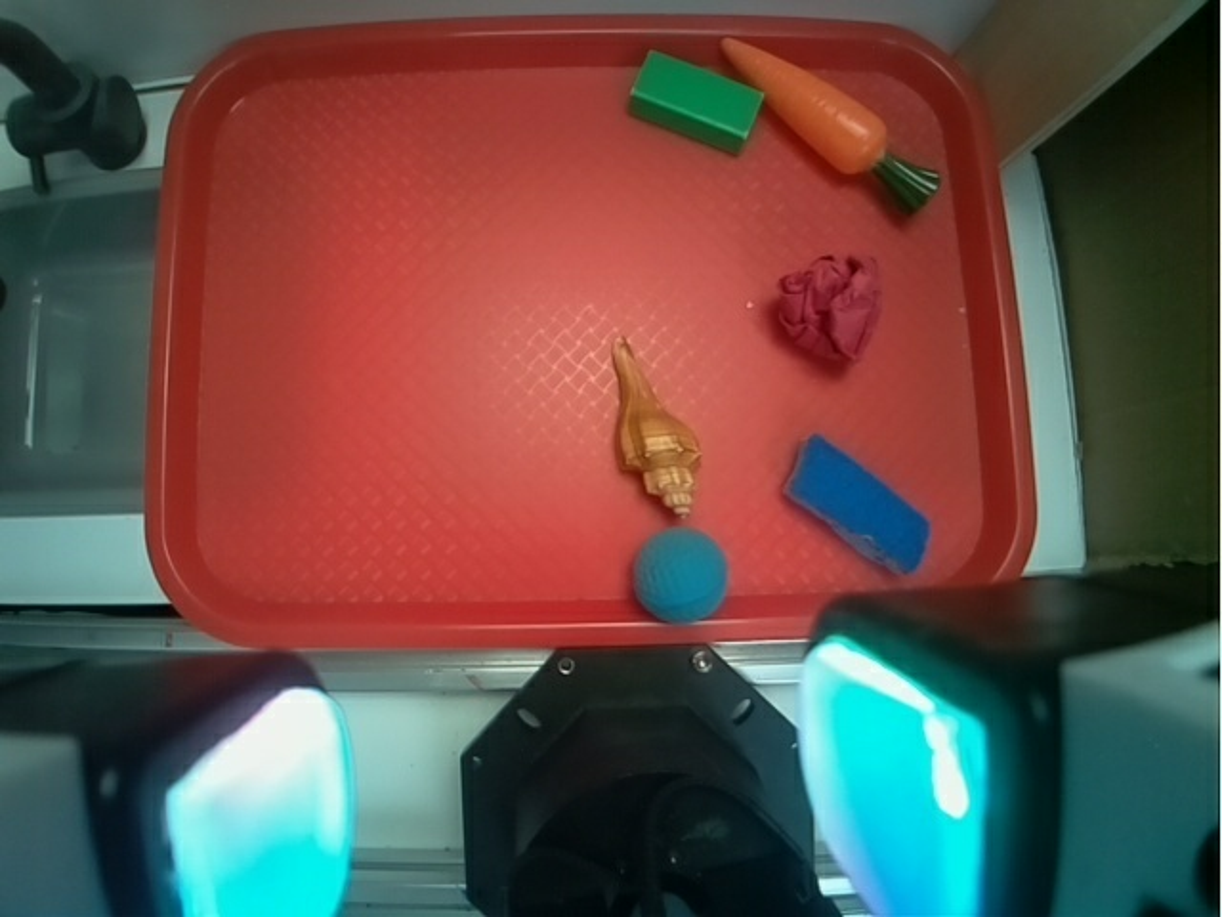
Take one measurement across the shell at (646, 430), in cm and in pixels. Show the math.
True span ≈ 2.9 cm
Edge pixels: (617, 451), (670, 414)
Apparent span = sqrt((670 - 617)^2 + (451 - 414)^2) = 65 px
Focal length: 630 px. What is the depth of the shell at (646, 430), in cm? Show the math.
Distance from the camera = focal length * true span / apparent span = 630 * 2.9 / 65 = 28.1 cm
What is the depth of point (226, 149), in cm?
30.6
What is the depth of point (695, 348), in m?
0.298
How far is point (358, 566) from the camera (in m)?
0.287
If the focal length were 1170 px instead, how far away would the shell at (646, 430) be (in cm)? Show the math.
Distance from the camera = focal length * true span / apparent span = 1170 * 2.9 / 65 = 52.2 cm
